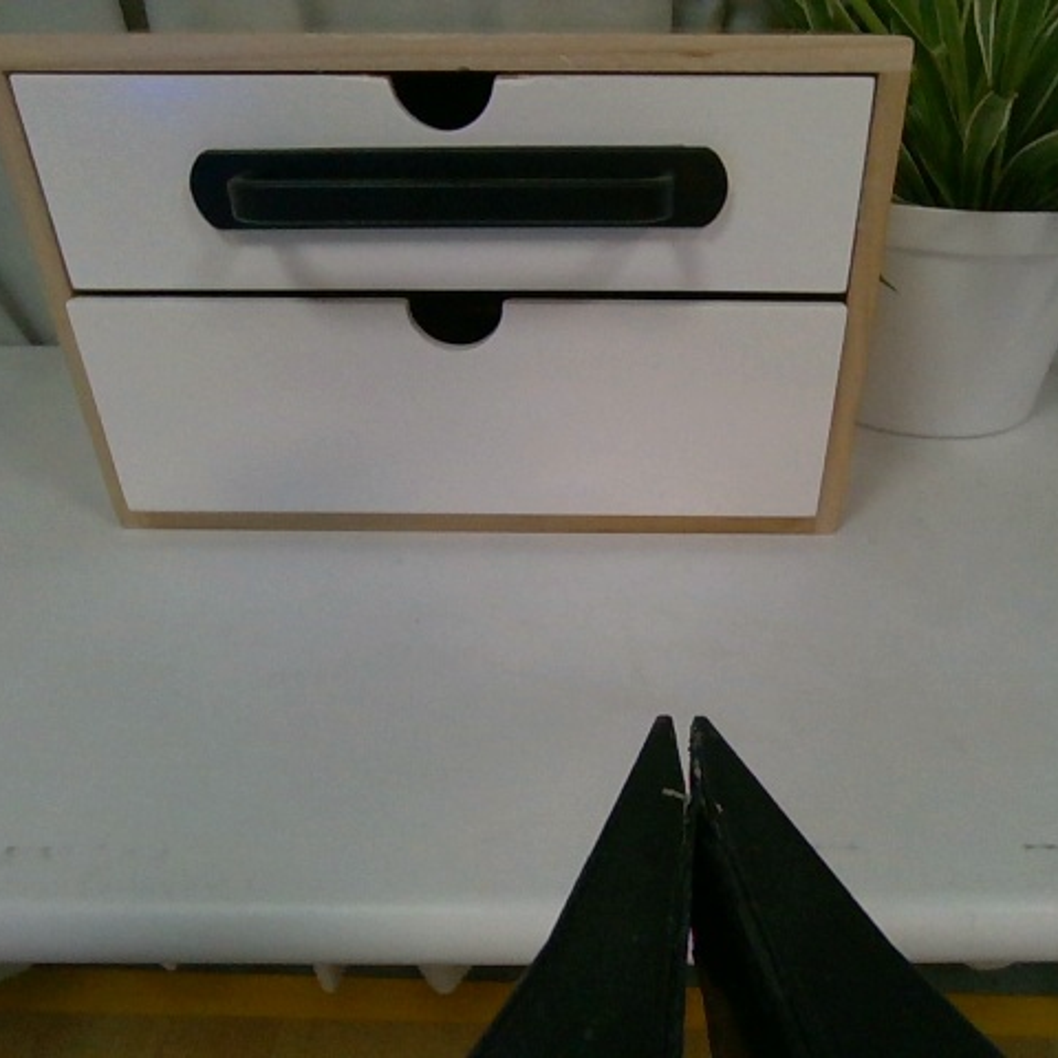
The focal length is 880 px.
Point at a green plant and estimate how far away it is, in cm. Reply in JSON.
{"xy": [1050, 104], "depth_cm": 43.3}
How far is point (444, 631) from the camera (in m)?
0.361
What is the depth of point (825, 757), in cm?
30.2
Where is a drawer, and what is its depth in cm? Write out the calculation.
Location: (609, 406)
Opposite edges: (95, 403), (829, 409)
Size in the image = √((829 − 95)² + (409 − 403)²) = 734 px
Real size ≈ 32.2 cm
Distance = focal length × real size / size in the image = 880 × 32.2 / 734 = 38.6 cm
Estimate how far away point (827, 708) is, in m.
0.323
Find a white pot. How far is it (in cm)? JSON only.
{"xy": [986, 287], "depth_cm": 46.0}
